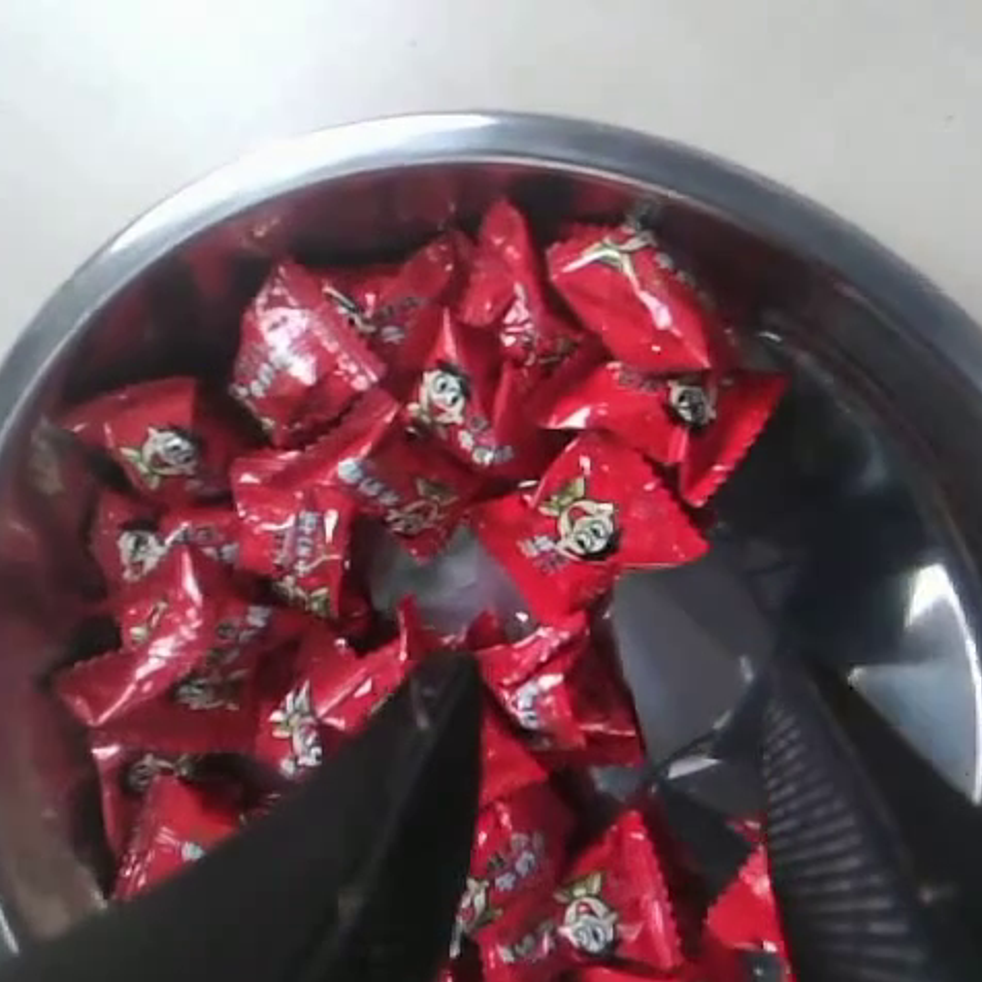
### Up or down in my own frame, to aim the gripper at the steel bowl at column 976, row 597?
Move the gripper down.

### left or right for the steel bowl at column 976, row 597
Should be right.

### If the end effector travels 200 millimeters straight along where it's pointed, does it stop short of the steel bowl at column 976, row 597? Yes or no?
No.

